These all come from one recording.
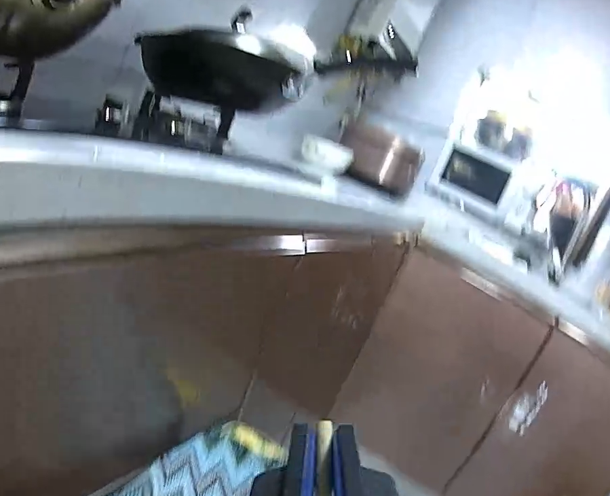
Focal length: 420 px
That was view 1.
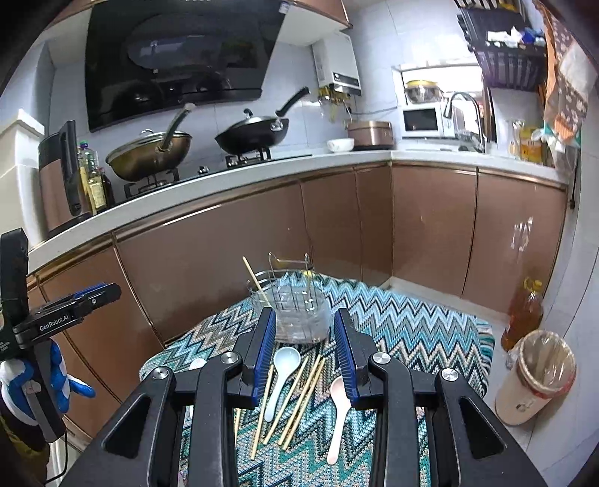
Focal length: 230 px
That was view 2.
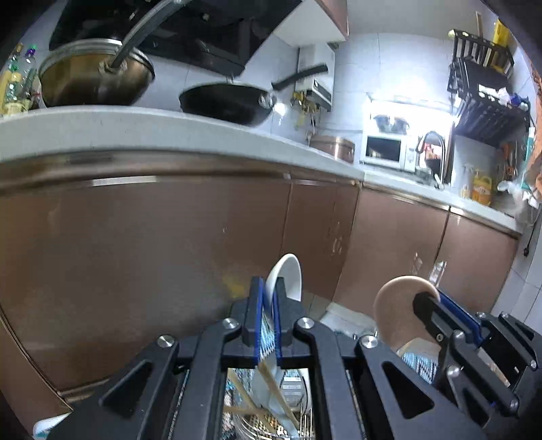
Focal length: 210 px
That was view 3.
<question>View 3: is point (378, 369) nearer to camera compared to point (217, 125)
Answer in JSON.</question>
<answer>{"answer": true}</answer>
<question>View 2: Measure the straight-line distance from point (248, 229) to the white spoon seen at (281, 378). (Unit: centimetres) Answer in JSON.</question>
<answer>{"answer_cm": 41.1}</answer>
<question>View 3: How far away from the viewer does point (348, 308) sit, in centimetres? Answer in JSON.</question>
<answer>{"answer_cm": 102.9}</answer>
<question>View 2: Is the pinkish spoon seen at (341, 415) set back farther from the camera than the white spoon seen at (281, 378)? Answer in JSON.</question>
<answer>{"answer": false}</answer>
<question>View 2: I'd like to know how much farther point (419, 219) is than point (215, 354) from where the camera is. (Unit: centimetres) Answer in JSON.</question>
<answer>{"answer_cm": 61.1}</answer>
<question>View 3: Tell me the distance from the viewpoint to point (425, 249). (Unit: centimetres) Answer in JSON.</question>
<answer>{"answer_cm": 73.1}</answer>
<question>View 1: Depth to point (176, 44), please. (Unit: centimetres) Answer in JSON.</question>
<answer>{"answer_cm": 57.5}</answer>
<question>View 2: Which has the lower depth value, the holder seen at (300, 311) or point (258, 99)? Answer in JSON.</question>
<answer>{"answer": "holder seen at (300, 311)"}</answer>
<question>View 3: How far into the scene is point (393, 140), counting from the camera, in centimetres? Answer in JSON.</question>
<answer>{"answer_cm": 116.2}</answer>
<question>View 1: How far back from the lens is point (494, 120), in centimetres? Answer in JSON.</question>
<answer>{"answer_cm": 147.9}</answer>
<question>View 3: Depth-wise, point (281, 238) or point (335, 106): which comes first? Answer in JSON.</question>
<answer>{"answer": "point (281, 238)"}</answer>
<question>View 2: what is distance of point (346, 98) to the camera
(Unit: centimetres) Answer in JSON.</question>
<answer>{"answer_cm": 143.1}</answer>
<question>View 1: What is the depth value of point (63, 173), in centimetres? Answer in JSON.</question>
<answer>{"answer_cm": 23.8}</answer>
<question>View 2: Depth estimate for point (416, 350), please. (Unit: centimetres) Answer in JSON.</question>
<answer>{"answer_cm": 37.4}</answer>
